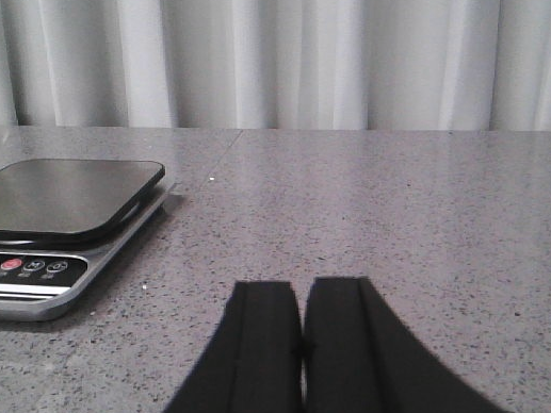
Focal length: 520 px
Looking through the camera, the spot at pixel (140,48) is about 28.1 in away.
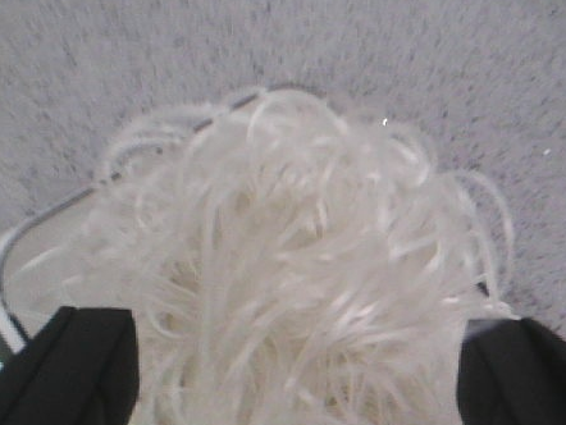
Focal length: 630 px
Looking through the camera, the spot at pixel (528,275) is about 10.9 in away.
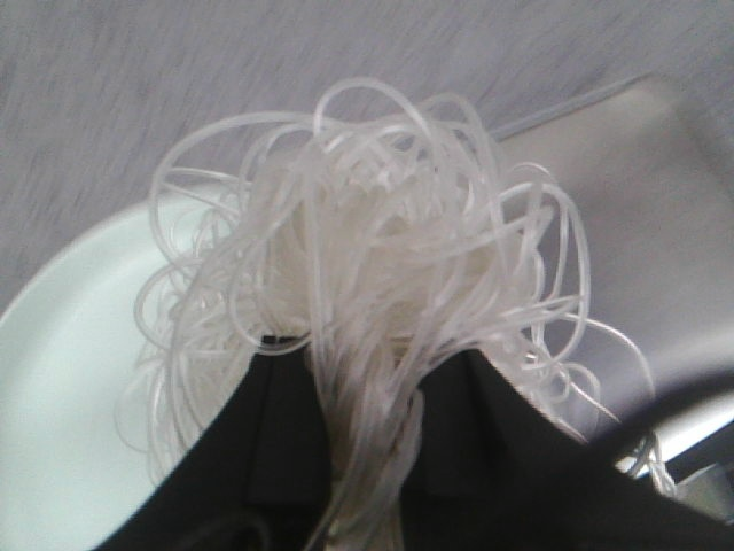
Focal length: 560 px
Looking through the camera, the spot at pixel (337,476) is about 3.8 in away.
